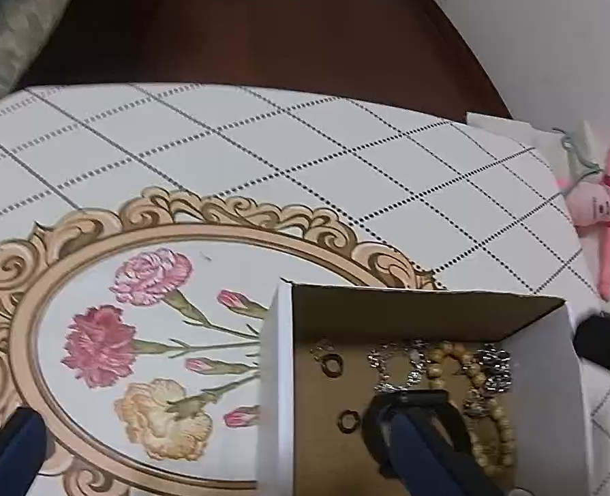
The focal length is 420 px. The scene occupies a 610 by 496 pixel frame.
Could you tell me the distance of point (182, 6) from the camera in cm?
116.3

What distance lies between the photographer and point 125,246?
242mm

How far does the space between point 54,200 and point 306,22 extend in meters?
1.227

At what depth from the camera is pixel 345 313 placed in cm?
20.7

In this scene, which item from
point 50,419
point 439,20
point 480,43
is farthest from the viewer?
point 439,20

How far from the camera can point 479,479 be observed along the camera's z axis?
0.078 m

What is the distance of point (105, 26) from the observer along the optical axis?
1.045 meters

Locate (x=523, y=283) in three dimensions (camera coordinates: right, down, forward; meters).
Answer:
(0.179, 0.024, 0.305)

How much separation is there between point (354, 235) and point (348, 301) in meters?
0.097

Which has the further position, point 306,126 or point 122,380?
point 306,126

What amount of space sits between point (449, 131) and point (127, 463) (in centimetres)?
37.2

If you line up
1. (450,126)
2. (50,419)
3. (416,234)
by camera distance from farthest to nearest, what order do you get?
(450,126) → (416,234) → (50,419)

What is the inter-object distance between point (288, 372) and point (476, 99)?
1.343 m

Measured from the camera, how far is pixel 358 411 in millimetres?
224

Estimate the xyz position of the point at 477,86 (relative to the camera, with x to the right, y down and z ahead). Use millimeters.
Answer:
(587, -528, 1228)

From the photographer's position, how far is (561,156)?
0.809m

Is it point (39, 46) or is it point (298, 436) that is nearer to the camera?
point (298, 436)

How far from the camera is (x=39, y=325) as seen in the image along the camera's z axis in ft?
0.669

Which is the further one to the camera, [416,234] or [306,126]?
[306,126]

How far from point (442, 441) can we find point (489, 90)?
1333 mm

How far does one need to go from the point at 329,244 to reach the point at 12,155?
24.6cm

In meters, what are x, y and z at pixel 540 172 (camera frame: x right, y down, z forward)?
(0.250, -0.082, 0.385)

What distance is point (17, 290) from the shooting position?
210 millimetres
